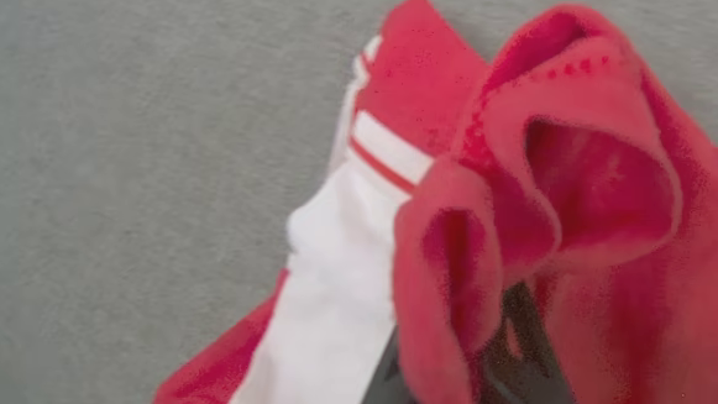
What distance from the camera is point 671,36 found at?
18.3cm

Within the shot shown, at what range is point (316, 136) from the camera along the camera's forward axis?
22.0 centimetres

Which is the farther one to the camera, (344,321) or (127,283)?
(127,283)

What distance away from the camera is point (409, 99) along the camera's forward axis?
0.592ft

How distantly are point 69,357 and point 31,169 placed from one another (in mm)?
80

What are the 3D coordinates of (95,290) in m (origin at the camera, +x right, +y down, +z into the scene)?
(-0.097, 0.033, 0.246)

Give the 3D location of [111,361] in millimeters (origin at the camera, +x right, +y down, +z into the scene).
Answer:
(-89, 58, 238)

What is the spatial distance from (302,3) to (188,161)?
0.074 m

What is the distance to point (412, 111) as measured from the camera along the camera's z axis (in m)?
0.177

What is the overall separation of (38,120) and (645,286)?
24.8 centimetres

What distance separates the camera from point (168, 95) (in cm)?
25.0

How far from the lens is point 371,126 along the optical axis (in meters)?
0.181

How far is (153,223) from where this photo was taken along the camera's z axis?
239 mm

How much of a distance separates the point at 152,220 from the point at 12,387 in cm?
8.9

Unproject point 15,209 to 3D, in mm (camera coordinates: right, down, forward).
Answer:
(-140, 3, 271)

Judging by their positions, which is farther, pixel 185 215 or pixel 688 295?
pixel 185 215

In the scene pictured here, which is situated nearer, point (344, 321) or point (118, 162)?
point (344, 321)

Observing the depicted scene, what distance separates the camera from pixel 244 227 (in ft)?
0.731

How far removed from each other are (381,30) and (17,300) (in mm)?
181

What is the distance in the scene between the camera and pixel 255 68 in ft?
0.778

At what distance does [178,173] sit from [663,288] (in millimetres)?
173
